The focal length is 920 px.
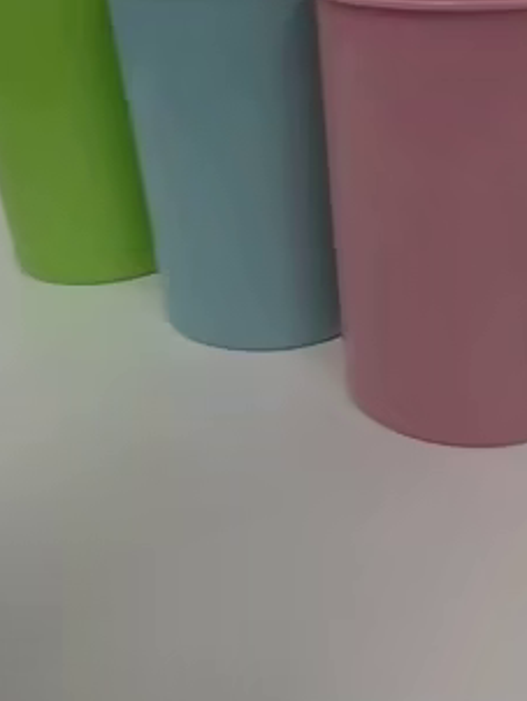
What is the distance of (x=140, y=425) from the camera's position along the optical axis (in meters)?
0.52

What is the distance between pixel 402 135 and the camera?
40.8cm

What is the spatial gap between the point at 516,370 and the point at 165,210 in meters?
0.24

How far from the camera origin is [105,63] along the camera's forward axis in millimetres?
607

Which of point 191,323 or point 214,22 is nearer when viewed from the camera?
point 214,22

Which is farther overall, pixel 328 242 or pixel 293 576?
pixel 328 242

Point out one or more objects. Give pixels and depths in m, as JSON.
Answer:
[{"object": "light blue bin", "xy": [242, 140], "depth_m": 0.512}, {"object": "pink bin", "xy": [484, 193], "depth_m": 0.407}]

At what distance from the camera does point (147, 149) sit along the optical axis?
0.55 meters

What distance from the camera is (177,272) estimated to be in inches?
22.98

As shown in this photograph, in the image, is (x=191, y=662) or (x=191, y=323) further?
(x=191, y=323)

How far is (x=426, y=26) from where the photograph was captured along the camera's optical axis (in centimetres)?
37.3

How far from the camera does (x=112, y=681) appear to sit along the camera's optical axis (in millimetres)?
362

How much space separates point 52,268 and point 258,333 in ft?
0.65

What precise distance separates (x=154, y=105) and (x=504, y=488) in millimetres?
285

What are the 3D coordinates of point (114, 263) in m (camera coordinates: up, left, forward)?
(0.063, 0.108, 0.682)

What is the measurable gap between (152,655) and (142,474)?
0.12 m

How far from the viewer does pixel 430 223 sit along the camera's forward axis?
1.384 ft

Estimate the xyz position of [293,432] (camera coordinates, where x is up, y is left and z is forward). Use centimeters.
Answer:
(-4.6, -1.7, 50.2)
